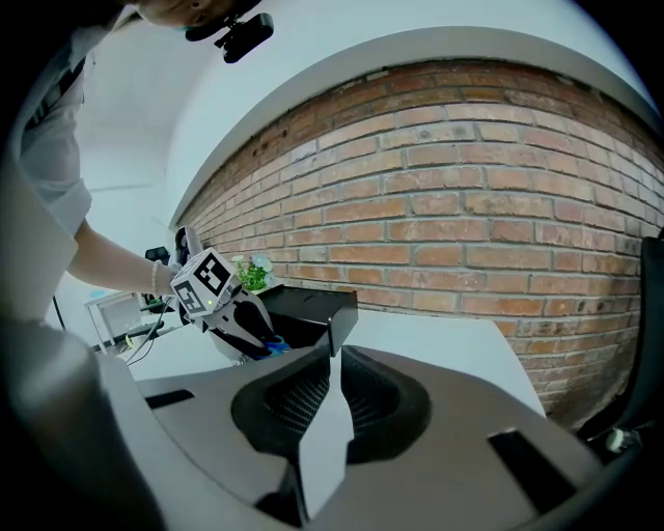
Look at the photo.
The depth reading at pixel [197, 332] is 34.3 centimeters.
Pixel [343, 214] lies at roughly 43.1 centimeters from the camera.
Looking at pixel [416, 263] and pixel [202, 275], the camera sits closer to pixel [202, 275].
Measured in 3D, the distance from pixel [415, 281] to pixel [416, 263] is 4.6 centimeters.
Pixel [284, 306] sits 33.6 centimeters from the camera.
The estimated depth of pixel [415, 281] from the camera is 37.1 centimeters.
